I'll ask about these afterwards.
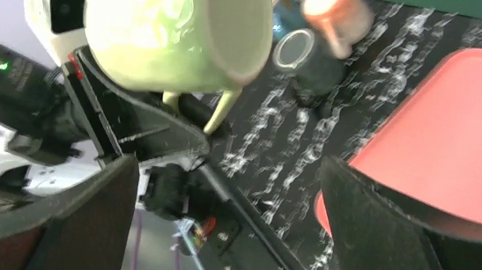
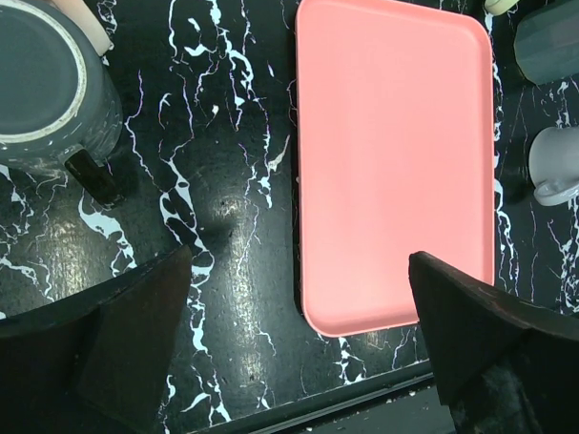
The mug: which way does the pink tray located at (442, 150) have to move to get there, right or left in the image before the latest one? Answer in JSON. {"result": "left"}
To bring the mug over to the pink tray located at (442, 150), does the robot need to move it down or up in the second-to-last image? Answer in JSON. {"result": "down"}
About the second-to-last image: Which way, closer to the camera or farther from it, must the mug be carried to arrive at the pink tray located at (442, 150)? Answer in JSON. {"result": "farther"}
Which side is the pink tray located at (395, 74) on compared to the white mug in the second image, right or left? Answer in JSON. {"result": "left"}
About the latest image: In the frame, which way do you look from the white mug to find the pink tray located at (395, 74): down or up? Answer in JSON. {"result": "up"}
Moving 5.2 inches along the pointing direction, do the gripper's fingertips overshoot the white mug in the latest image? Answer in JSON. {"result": false}
